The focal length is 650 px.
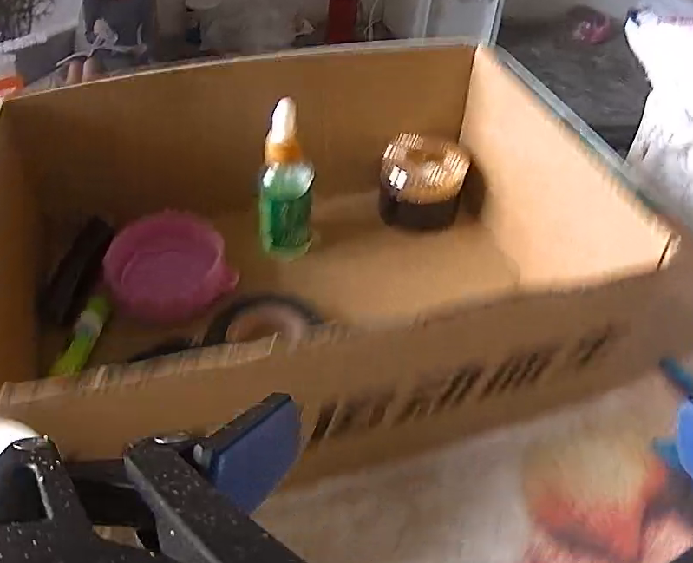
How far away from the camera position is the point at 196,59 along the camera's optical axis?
1.601 metres

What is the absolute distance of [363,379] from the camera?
249 millimetres

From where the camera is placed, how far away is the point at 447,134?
45.1cm

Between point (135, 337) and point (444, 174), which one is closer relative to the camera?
point (135, 337)

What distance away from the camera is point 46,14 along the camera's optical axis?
0.952 meters

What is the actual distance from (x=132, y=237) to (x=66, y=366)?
95 mm

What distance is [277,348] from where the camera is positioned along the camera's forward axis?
21.9 centimetres

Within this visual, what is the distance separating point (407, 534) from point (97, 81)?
299 mm

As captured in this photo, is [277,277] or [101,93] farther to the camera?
[277,277]

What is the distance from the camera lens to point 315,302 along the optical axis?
387 mm

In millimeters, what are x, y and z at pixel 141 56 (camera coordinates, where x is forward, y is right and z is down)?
(1080, -384, -391)

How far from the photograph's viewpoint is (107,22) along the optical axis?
3.326 feet

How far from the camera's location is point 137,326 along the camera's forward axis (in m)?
0.365

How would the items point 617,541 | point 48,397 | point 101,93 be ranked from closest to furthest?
point 48,397 < point 617,541 < point 101,93

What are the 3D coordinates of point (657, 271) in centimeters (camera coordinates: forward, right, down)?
(26.4, 13.7, -0.4)

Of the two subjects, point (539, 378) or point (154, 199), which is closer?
point (539, 378)

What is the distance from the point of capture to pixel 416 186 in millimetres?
411

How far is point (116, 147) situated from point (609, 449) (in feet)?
1.112

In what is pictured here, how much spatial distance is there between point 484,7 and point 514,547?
64.42 inches

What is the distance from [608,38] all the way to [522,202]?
1.863m

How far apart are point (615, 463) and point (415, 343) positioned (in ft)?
0.500

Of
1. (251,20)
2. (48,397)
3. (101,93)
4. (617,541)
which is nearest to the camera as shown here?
(48,397)

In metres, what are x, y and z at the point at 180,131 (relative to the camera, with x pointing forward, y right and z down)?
(0.391, -0.107, -0.091)
